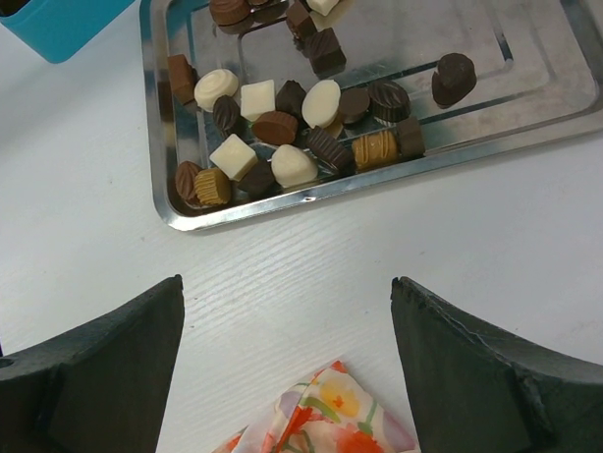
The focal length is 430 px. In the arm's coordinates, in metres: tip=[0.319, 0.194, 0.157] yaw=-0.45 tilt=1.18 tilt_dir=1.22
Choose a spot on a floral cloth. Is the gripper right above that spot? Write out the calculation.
Floral cloth: pixel (334, 432)
Going straight down, the gripper lands at: (336, 320)
Gap right in the image ≈ -0.002 m
Gap up in the image ≈ -0.069 m
Image right, in the arm's axes = (cos(yaw), sin(yaw)) = (cos(-0.45), sin(-0.45)) = (0.900, -0.435)
Image up, in the arm's axes = (-sin(yaw), cos(yaw)) = (0.435, 0.900)
Move = gap right × image right + gap up × image up = -0.002 × (0.900, -0.435) + (-0.069) × (0.435, 0.900) = (-0.032, -0.061) m
Goal = tip + move = (0.319, 0.194) + (-0.032, -0.061) = (0.287, 0.133) m
Length of the move = √((-0.032)² + (-0.061)²) = 0.069 m
Lined up (within 0.02 m)? 0.069 ≥ 0.02, so no
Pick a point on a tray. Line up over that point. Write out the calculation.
Tray: pixel (557, 88)
Going straight down, the gripper lands at: (336, 320)
Gap right in the image ≈ 0.157 m
Gap up in the image ≈ 0.155 m
Image right, in the arm's axes = (cos(yaw), sin(yaw)) = (cos(-0.45), sin(-0.45)) = (0.900, -0.435)
Image up, in the arm's axes = (-sin(yaw), cos(yaw)) = (0.435, 0.900)
Move = gap right × image right + gap up × image up = 0.157 × (0.900, -0.435) + 0.155 × (0.435, 0.900) = (0.209, 0.071) m
Goal = tip + move = (0.319, 0.194) + (0.209, 0.071) = (0.528, 0.265) m
Length of the move = √(0.209² + 0.071²) = 0.221 m
Lined up before moving (within 0.02 m)? 0.221 ≥ 0.02, so no
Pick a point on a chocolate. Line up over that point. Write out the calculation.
Chocolate: pixel (389, 95)
Going straight down, the gripper lands at: (336, 320)
Gap right in the image ≈ 0.044 m
Gap up in the image ≈ 0.157 m
Image right, in the arm's axes = (cos(yaw), sin(yaw)) = (cos(-0.45), sin(-0.45)) = (0.900, -0.435)
Image up, in the arm's axes = (-sin(yaw), cos(yaw)) = (0.435, 0.900)
Move = gap right × image right + gap up × image up = 0.044 × (0.900, -0.435) + 0.157 × (0.435, 0.900) = (0.108, 0.122) m
Goal = tip + move = (0.319, 0.194) + (0.108, 0.122) = (0.427, 0.316) m
Length of the move = √(0.108² + 0.122²) = 0.163 m
Lined up before moving (within 0.02 m)? 0.163 ≥ 0.02, so no
